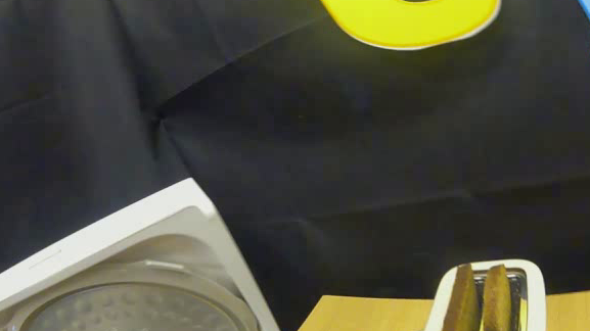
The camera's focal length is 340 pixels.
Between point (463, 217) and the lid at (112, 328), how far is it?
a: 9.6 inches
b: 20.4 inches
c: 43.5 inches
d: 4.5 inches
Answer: b
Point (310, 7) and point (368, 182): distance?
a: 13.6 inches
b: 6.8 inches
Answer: a
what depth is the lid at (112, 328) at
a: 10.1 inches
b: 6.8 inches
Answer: b
